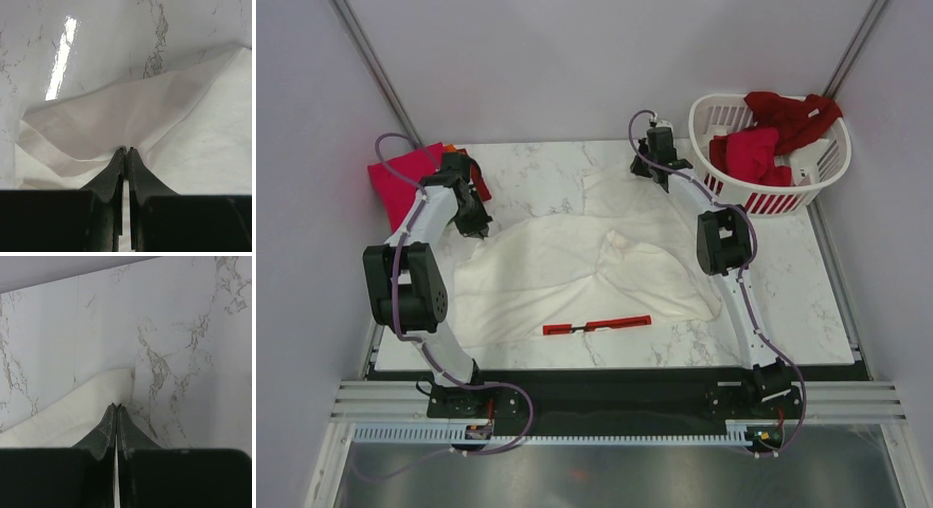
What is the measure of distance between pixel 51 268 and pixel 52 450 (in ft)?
0.627

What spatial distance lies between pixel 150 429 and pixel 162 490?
4.56 inches

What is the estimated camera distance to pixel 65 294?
17.9 centimetres

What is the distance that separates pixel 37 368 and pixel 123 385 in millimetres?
87

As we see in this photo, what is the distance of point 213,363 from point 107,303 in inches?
3.63

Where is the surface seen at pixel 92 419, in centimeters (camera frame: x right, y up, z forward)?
(-2.6, -3.0, 16.0)

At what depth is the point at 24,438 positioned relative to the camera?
0.185m

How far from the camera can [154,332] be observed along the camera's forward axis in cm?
14.8

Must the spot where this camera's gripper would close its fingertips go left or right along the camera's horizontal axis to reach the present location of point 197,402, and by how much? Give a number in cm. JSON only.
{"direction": "right", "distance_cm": 5.3}

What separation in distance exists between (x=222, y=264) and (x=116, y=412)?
0.118 meters

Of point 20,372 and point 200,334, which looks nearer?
point 200,334

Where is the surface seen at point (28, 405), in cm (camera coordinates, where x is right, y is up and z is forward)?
(-9.1, -2.2, 18.7)

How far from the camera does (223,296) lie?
13.3cm

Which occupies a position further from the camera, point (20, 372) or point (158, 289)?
point (20, 372)

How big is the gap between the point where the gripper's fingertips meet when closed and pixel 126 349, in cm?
4.7

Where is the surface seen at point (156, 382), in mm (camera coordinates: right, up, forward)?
(21, 0, 145)

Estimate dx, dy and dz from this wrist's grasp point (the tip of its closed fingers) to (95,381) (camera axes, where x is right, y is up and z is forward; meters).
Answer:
(-0.018, 0.021, 0.013)

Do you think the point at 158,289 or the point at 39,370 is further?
the point at 39,370

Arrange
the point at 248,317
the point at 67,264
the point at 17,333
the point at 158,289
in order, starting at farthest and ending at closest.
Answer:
the point at 17,333 > the point at 67,264 > the point at 158,289 > the point at 248,317

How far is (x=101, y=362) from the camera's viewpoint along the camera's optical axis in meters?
0.162

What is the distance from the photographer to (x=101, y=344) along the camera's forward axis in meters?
0.163

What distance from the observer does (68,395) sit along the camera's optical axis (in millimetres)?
170

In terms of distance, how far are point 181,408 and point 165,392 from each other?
0.049 ft

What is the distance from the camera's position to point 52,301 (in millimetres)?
184

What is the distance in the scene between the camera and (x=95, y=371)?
0.163 meters

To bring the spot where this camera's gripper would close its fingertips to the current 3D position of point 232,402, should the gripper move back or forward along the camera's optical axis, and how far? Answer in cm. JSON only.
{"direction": "back", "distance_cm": 2.2}

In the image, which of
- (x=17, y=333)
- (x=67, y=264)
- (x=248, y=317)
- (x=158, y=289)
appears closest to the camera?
(x=248, y=317)
